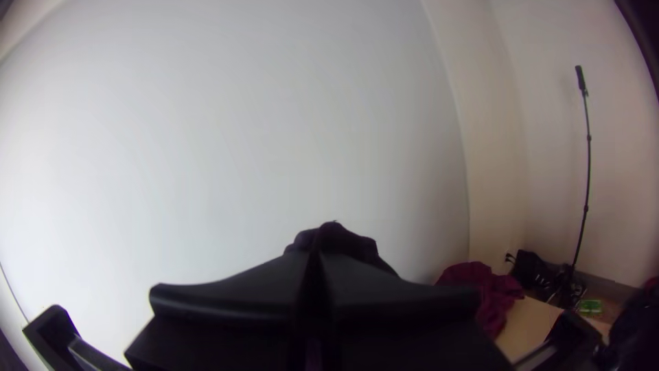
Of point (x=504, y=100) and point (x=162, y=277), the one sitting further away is point (x=504, y=100).
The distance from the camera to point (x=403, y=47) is 0.656 metres.
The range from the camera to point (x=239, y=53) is 0.480 metres.
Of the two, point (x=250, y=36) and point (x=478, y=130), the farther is point (x=478, y=130).
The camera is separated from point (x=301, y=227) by 0.568 metres.
